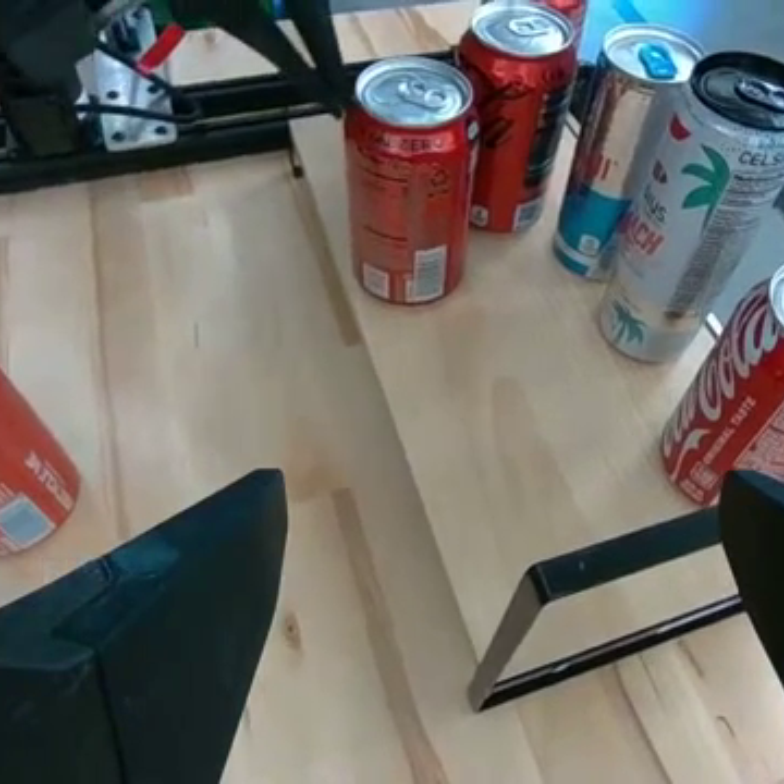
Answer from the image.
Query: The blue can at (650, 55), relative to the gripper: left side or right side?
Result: Right
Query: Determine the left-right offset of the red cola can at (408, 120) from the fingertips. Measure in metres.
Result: Left by 0.031 m
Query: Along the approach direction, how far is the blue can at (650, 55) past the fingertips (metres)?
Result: 0.275 m
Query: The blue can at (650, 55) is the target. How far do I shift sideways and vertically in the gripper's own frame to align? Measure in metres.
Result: Right by 0.083 m; up by 0.084 m
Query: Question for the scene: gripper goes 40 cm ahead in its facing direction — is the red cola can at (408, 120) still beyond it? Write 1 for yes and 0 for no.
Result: 0
